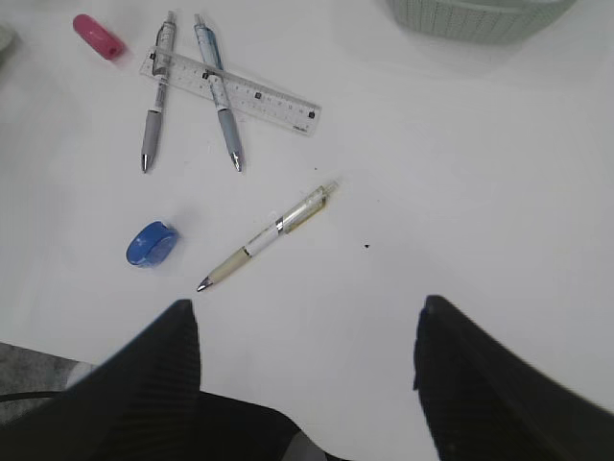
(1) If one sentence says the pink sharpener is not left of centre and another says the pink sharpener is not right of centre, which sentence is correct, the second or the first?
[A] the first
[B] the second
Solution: B
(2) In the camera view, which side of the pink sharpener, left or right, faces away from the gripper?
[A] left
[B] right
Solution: A
